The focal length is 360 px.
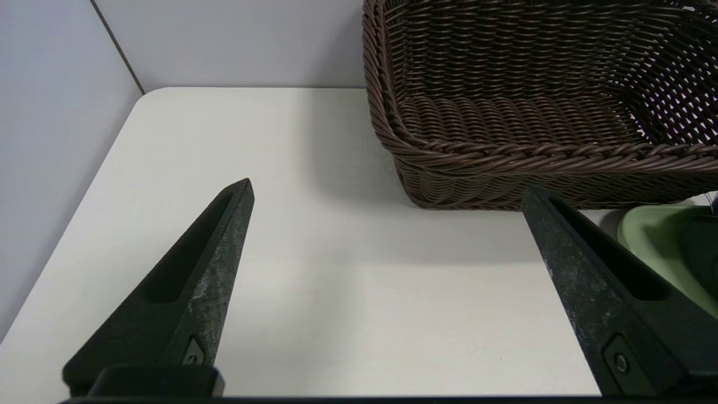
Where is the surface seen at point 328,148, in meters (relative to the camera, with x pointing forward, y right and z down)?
(0.337, -0.028, -0.052)

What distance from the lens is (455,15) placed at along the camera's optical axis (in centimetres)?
31.2

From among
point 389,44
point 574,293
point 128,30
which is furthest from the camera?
point 128,30

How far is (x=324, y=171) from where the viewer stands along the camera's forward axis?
12.60 inches

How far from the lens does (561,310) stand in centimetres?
24.8

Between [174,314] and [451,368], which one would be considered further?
[451,368]

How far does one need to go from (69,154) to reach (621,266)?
1.210 feet

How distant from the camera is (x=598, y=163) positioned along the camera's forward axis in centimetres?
19.5

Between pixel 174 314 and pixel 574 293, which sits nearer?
pixel 174 314

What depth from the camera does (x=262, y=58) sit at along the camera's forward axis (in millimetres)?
364

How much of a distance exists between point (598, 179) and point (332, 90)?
0.860 feet

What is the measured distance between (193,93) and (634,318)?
413 millimetres

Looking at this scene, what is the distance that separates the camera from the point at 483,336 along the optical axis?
0.776 ft

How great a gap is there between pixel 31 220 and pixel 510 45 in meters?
0.41

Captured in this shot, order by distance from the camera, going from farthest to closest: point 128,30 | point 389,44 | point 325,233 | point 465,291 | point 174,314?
point 128,30 > point 389,44 > point 325,233 > point 465,291 > point 174,314

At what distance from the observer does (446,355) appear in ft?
0.75

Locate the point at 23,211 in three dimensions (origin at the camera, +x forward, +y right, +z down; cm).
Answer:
(25.2, -23.6, 0.5)

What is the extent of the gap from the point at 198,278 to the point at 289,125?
0.963 feet

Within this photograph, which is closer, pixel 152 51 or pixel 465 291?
pixel 465 291

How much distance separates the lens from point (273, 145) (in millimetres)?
338

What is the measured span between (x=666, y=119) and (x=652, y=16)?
91mm

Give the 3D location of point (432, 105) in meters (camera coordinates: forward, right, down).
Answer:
(0.354, 0.073, -0.097)

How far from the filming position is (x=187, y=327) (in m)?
0.07
